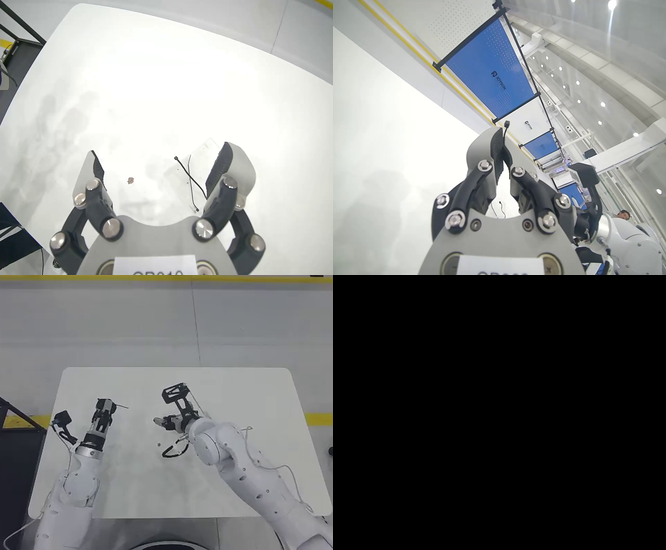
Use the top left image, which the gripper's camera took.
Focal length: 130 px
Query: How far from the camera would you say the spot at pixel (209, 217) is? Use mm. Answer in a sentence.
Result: Seen from the camera, the spot at pixel (209, 217) lies at a depth of 62 mm.
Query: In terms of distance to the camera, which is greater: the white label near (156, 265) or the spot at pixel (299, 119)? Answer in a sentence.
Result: For the white label near (156, 265) versus the spot at pixel (299, 119), the deeper object is the spot at pixel (299, 119).
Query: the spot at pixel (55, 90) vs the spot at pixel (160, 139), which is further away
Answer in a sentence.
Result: Between the spot at pixel (55, 90) and the spot at pixel (160, 139), the greater distance from the camera belongs to the spot at pixel (55, 90).
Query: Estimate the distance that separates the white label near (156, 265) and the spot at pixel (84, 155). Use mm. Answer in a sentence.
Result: The vector from the white label near (156, 265) to the spot at pixel (84, 155) has a length of 267 mm.
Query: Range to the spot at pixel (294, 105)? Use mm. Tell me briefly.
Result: The depth of the spot at pixel (294, 105) is 215 mm.
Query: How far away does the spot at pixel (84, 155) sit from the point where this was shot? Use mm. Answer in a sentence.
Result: The spot at pixel (84, 155) appears at a camera distance of 258 mm.
